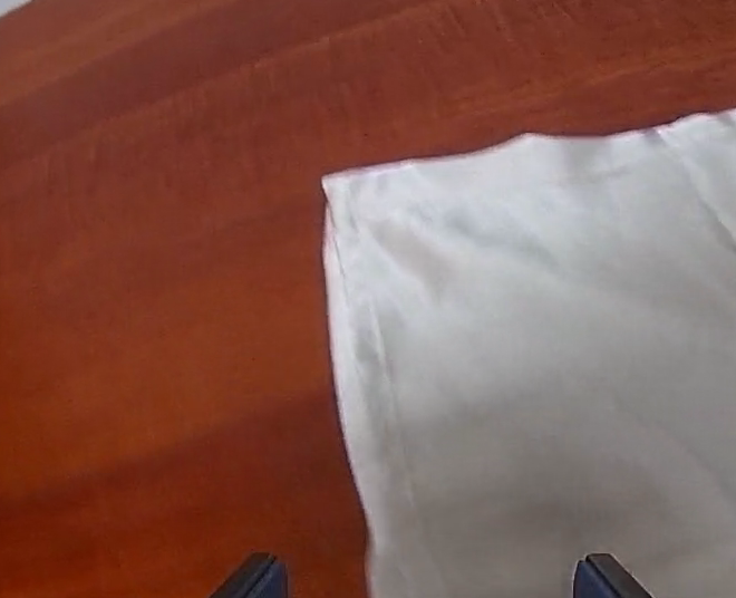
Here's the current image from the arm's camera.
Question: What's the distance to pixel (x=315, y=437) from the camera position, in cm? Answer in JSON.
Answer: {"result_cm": 27.3}

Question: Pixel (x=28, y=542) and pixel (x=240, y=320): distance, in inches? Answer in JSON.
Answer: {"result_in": 4.5}

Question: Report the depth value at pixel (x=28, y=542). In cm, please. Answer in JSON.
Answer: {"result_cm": 28.2}

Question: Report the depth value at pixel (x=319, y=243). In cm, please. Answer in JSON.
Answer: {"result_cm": 31.6}

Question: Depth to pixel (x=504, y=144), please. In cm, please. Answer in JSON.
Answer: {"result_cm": 30.4}

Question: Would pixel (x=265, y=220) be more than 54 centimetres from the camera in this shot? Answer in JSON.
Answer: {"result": false}

